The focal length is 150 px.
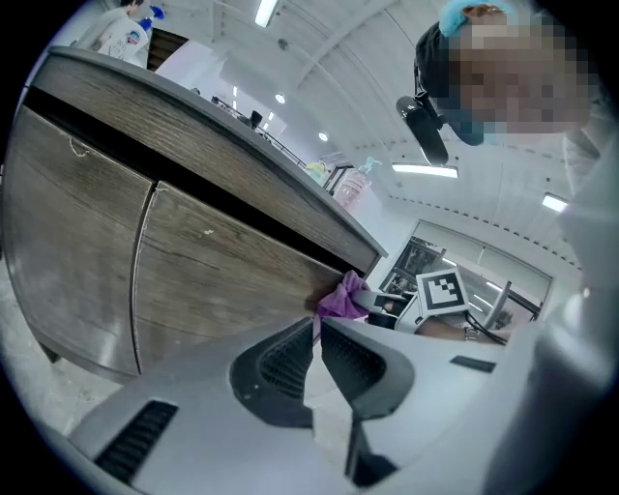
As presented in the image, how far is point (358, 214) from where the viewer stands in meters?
4.492

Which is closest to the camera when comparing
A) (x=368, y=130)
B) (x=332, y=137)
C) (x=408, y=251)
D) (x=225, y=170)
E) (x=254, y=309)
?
(x=225, y=170)

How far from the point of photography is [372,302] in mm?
216

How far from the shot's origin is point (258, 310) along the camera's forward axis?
0.723ft

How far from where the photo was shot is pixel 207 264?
0.517ft

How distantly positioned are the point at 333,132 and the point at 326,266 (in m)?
3.351

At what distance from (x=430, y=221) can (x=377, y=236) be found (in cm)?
143.4

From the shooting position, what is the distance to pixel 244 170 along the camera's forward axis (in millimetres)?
135

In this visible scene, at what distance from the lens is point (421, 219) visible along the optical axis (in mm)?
3210

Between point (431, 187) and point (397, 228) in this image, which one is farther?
point (397, 228)

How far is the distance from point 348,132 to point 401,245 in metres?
2.896

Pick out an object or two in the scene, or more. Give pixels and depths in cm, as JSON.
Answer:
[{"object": "cloth", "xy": [341, 298], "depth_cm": 24.9}]

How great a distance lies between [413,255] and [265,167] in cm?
400.9

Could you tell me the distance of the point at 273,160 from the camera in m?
0.143

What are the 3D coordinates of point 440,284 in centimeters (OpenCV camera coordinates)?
(17.0, 5.0, 15.4)

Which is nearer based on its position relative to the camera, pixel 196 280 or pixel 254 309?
pixel 196 280

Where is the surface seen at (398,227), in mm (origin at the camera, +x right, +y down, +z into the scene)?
(2323, -512, 3549)

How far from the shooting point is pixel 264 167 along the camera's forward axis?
143mm
